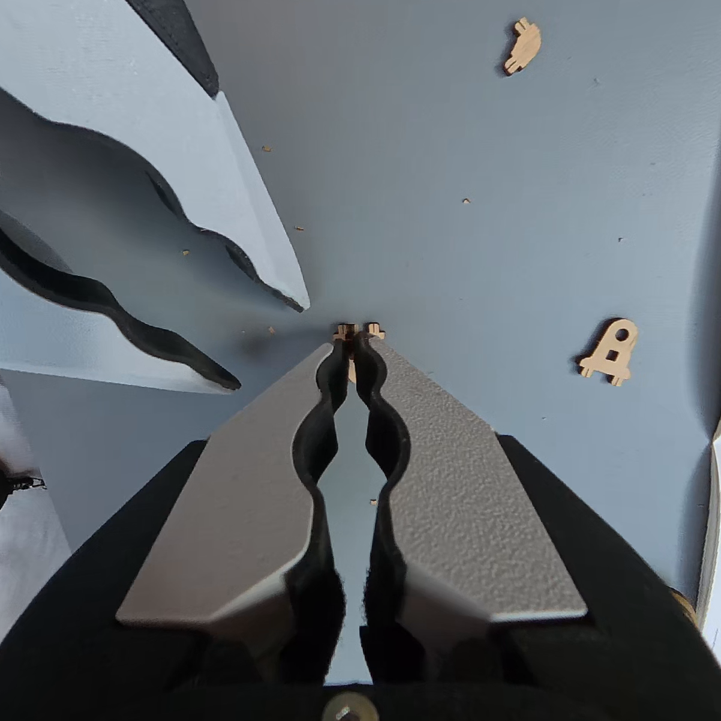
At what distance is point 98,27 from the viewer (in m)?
0.084

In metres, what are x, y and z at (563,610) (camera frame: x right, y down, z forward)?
(0.028, 0.034, 0.063)

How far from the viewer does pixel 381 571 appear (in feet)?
0.253

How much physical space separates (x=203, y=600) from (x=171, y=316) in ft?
0.391

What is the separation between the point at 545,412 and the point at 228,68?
0.471ft

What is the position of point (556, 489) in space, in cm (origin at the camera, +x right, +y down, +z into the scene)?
(3.4, 2.3, 8.3)

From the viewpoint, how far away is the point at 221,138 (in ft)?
0.338

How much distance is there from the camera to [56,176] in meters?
0.157

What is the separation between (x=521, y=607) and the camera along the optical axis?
0.208 ft

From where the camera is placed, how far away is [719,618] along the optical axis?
0.549 ft

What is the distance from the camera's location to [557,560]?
7.0 cm

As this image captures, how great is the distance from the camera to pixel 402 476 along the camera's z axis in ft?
0.281

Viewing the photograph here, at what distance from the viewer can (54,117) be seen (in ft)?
0.286

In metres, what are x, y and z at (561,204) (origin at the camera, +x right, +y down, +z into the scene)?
(0.059, -0.045, 0.145)
